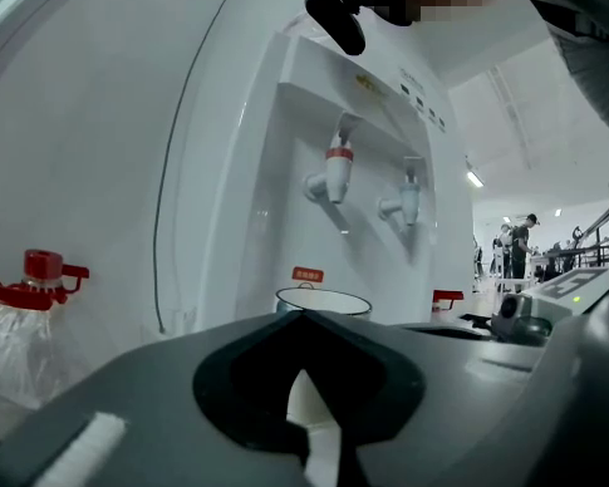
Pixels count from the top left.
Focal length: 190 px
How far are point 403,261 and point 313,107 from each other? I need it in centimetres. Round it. 23
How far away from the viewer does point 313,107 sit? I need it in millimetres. 173
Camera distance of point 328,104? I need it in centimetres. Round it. 17
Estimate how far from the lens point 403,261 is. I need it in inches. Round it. 10
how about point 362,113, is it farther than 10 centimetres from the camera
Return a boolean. True
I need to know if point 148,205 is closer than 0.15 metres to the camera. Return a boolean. False
